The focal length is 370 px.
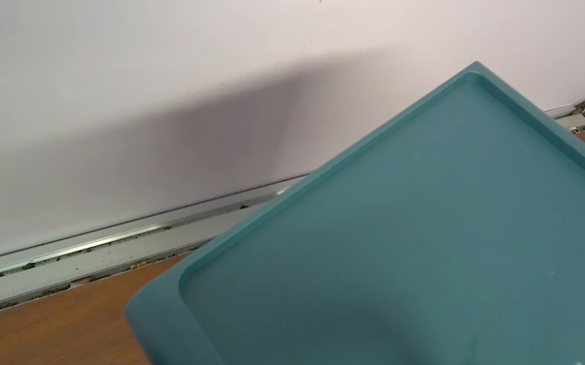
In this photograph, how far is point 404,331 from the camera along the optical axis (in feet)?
0.363

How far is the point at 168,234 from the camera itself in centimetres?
35.7

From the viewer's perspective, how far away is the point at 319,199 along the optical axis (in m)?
0.128

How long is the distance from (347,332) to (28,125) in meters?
0.224

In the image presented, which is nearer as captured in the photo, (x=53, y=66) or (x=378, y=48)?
(x=53, y=66)

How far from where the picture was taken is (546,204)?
141 millimetres

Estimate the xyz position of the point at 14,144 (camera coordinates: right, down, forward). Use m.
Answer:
(-0.172, -0.023, 0.235)

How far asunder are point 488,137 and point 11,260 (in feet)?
1.213

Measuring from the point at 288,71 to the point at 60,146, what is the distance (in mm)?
161

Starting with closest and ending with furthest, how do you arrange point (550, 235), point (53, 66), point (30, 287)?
point (550, 235) < point (53, 66) < point (30, 287)

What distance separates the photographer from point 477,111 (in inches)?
6.29

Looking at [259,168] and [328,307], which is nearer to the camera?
[328,307]

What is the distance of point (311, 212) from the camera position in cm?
12.5

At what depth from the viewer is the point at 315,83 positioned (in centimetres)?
28.7

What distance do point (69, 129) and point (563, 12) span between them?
1.390 ft

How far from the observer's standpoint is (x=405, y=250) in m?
0.124

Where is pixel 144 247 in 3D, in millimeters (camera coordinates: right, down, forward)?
(-135, 54, 348)

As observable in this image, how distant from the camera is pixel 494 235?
5.17 inches

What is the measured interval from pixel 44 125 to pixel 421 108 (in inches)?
8.70

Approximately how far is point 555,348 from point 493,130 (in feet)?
0.261

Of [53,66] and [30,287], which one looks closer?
[53,66]

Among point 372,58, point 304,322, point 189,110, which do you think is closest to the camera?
point 304,322

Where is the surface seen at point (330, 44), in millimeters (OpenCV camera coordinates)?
(28, -92, 259)
